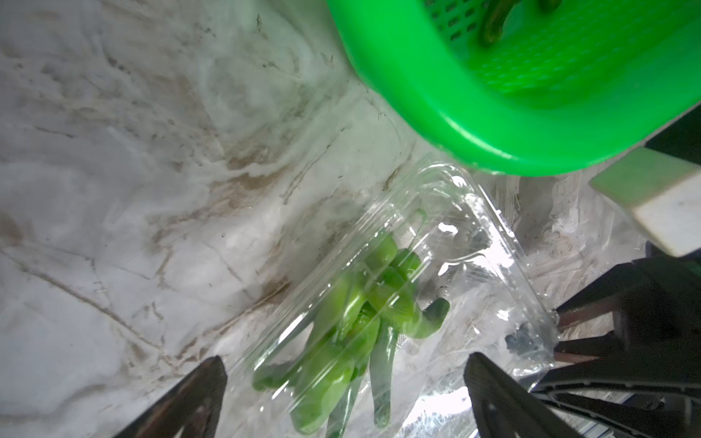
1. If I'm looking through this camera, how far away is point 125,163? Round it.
~12 centimeters.
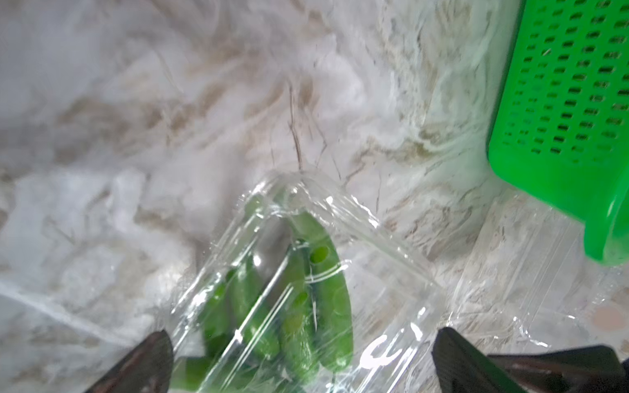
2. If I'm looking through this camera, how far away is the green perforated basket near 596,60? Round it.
~17 centimeters.
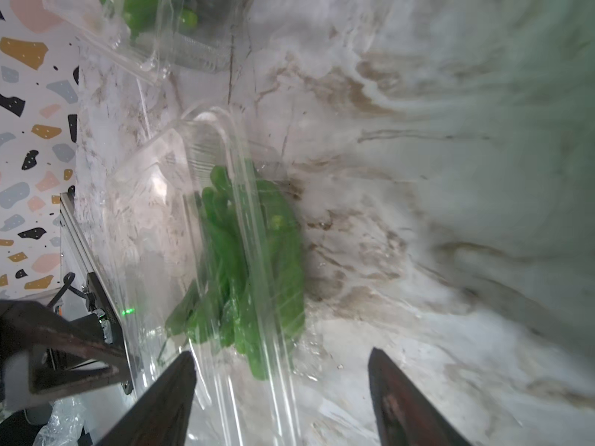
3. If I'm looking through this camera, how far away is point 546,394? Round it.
~10 centimeters.
